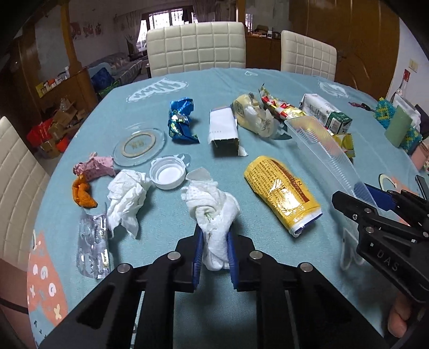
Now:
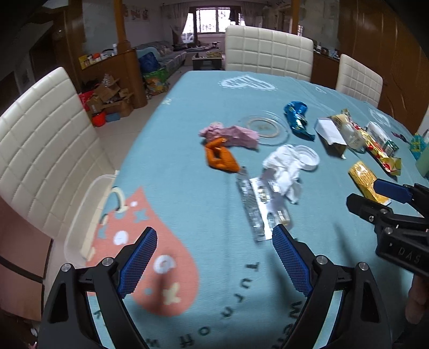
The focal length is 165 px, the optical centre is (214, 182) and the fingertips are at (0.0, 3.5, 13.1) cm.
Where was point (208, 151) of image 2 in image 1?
[73, 190]
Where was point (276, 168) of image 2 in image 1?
[110, 201]
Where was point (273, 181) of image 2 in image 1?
[105, 218]
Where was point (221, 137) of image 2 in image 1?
[84, 173]
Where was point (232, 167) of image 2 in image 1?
[87, 204]
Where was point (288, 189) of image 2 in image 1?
[119, 224]
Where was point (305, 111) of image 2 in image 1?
[189, 107]
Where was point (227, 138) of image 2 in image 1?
[89, 172]
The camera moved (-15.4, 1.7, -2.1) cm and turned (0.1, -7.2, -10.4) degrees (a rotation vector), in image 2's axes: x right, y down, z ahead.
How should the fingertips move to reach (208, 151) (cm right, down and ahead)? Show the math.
Match in image 1: (73, 190)
Lens distortion: too large to triangulate
Depth ≈ 19.8 cm
Right of the camera = (x − centre x) × depth / focal length = (208 − 214) × 19.8 / 165 = -0.7 cm
Down from the camera = (y − centre y) × depth / focal length = (151 − 182) × 19.8 / 165 = -3.7 cm
Offset = (right, down, depth) − fingertips = (-0.7, -3.7, 19.8) − (0.0, 3.5, 13.1) = (-0.7, -7.2, 6.7) cm
Between the fingers? no
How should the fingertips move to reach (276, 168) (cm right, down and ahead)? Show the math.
Match in image 1: (110, 201)
Lens distortion: too large to triangulate
Depth ≈ 17.1 cm
Right of the camera ≈ 6.7 cm
Down from the camera ≈ -1.5 cm
Offset = (right, down, depth) − fingertips = (6.7, -1.5, 17.1) − (0.0, 3.5, 13.1) = (6.7, -5.0, 4.0) cm
Between the fingers? no
